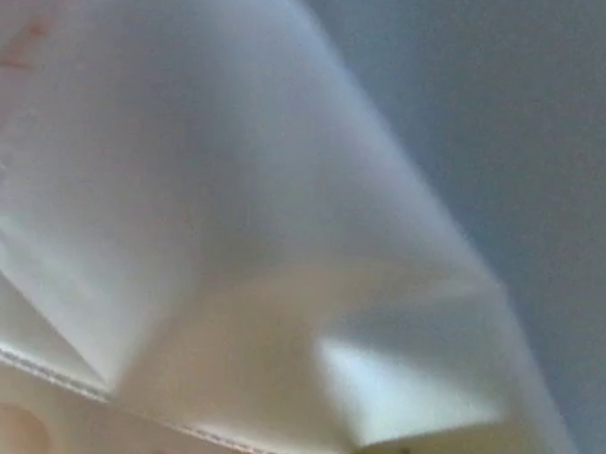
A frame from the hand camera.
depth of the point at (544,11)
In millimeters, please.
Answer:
~68 mm
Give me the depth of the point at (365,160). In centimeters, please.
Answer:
~7.6 cm
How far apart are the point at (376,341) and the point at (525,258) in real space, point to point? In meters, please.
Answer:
~0.019 m
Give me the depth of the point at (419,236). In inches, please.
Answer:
~3.1 in
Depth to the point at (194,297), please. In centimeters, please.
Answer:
~8.1 cm
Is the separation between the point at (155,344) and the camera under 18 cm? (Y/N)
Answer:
Y
